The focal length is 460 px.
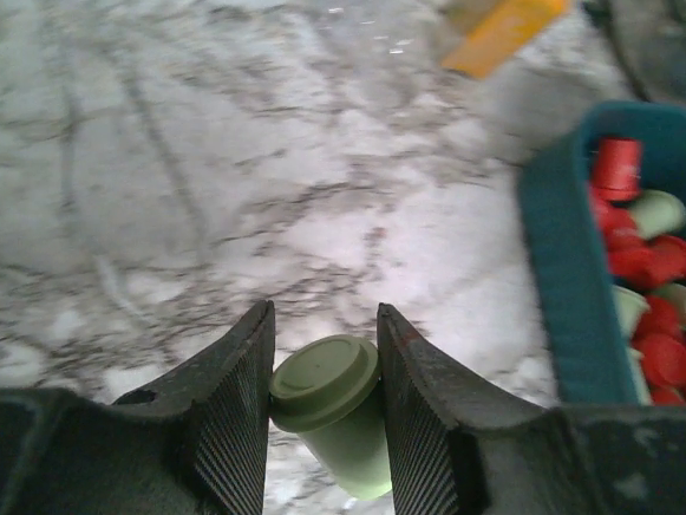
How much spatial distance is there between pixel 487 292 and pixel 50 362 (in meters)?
0.257

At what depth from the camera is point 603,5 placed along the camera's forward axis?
1.374 ft

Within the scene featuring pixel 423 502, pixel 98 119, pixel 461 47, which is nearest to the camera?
pixel 423 502

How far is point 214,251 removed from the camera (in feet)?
0.814

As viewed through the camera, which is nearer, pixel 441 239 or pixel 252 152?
pixel 252 152

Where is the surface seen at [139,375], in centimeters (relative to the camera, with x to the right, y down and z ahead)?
(-9.9, 5.7, 22.2)

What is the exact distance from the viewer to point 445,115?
13.06 inches

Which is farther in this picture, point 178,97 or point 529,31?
point 529,31

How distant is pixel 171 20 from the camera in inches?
10.37

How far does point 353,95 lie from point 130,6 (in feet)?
0.458

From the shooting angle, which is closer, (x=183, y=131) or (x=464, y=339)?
(x=183, y=131)

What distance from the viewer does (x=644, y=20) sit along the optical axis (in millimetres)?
378

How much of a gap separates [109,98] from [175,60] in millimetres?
44

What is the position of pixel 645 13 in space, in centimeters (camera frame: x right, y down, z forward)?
(24.5, -19.8, 37.6)

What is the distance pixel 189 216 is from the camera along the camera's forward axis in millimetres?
246

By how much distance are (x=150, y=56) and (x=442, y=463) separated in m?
0.267

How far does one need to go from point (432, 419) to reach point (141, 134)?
23.3 cm

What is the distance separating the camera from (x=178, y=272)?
0.783 ft

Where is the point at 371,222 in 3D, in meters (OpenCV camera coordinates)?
(0.018, -0.022, 0.290)

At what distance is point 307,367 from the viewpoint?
0.133 meters

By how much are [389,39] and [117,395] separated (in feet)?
0.919

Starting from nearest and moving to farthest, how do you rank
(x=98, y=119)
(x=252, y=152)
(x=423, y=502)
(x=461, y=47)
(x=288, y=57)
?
(x=423, y=502) < (x=98, y=119) < (x=252, y=152) < (x=288, y=57) < (x=461, y=47)

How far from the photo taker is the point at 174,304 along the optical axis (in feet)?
0.770
